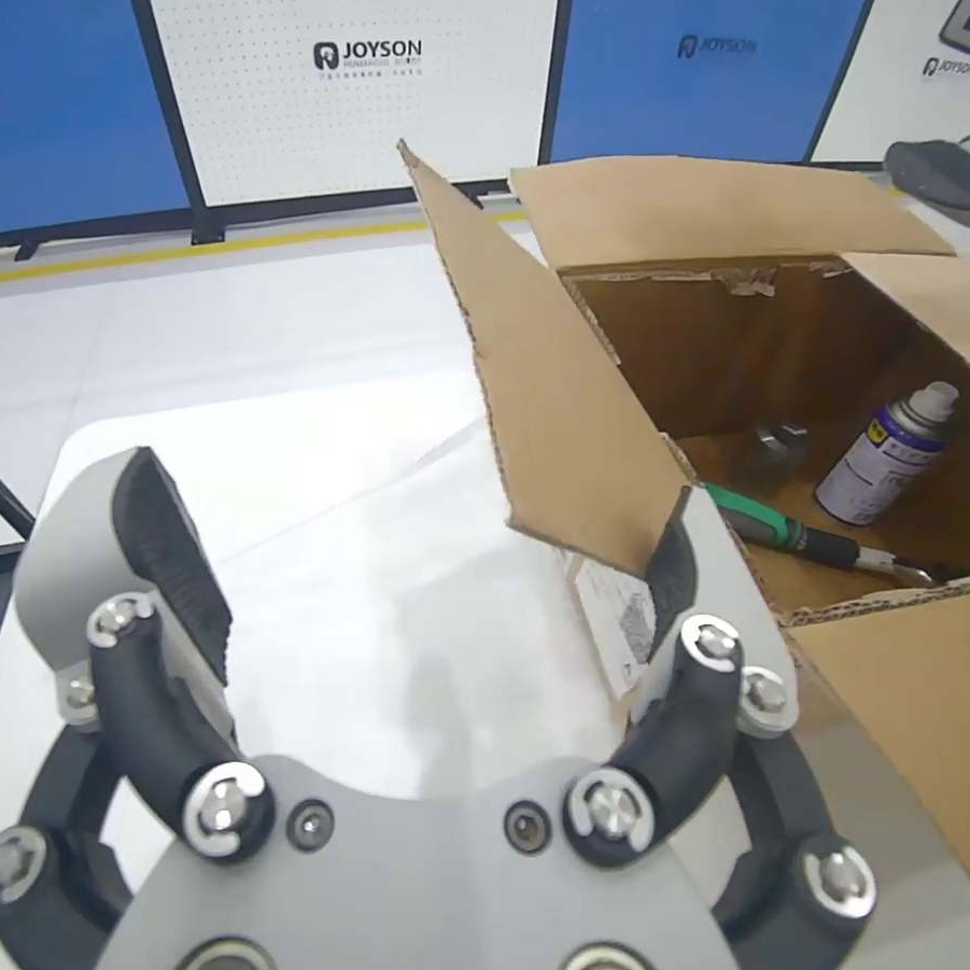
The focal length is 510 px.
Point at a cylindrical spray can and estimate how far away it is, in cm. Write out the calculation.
Position in the image: (887, 455)
Edges: (835, 518), (949, 383)
Apparent size = √((949 - 835)² + (518 - 383)²) = 177 px
Real size ≈ 11.3 cm
Distance = focal length × real size / apparent size = 510 × 11.3 / 177 = 32.6 cm
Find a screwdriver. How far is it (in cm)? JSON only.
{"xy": [779, 529], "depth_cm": 34.3}
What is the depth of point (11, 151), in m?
1.751
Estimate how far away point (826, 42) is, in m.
2.178
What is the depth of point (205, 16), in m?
1.659
